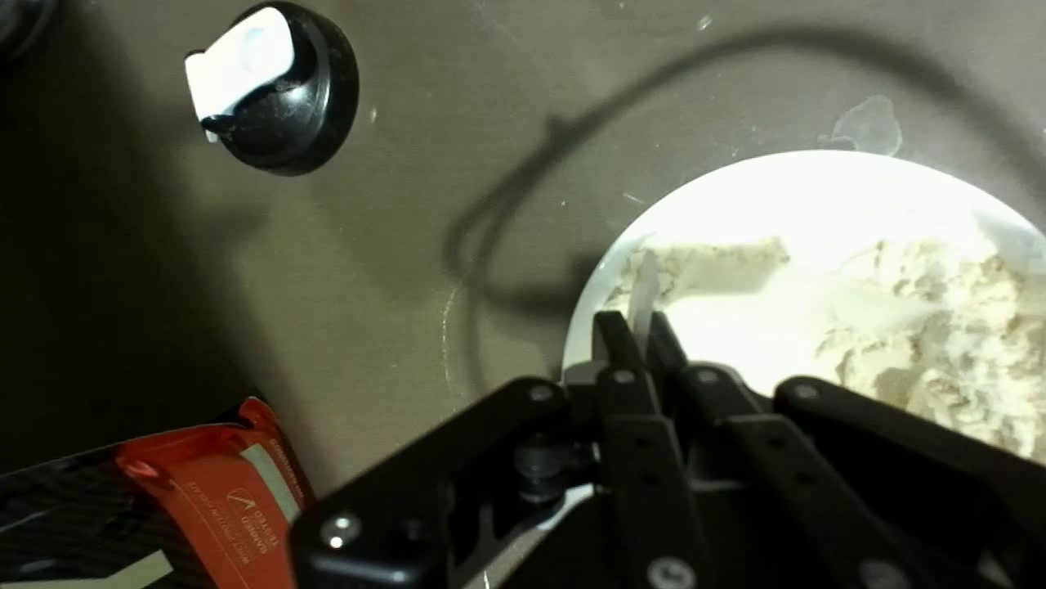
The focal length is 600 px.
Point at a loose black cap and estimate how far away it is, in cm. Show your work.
Position in the image: (290, 106)
Endpoints: (211, 141), (348, 40)
Size in the image = sqrt((348 - 211)^2 + (141 - 40)^2) = 170 px
Real size ≈ 9.7 cm
Distance = focal length * real size / size in the image = 600 * 9.7 / 170 = 34.2 cm
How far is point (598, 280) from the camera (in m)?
0.214
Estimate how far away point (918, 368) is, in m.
0.183
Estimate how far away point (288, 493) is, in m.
0.334
